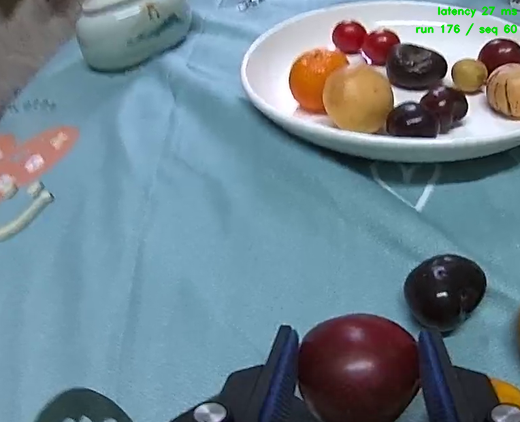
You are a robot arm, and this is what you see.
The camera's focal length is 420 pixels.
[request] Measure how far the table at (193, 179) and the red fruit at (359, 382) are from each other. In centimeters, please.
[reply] Approximately 18.4 centimetres
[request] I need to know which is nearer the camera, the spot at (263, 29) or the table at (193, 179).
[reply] The table at (193, 179)
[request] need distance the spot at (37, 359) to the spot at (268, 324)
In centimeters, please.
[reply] Approximately 12.6 centimetres
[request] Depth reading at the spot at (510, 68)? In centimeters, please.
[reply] Approximately 23.5 centimetres
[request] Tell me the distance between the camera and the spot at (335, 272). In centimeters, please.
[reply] Approximately 19.4 centimetres
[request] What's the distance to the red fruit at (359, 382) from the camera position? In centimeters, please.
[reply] Approximately 10.6 centimetres
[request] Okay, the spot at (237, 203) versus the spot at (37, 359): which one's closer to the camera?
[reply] The spot at (37, 359)
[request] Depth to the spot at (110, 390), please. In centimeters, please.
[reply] Approximately 16.9 centimetres
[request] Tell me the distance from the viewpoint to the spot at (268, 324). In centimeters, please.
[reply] Approximately 18.1 centimetres
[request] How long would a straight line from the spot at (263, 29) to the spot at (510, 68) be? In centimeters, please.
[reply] Approximately 27.5 centimetres
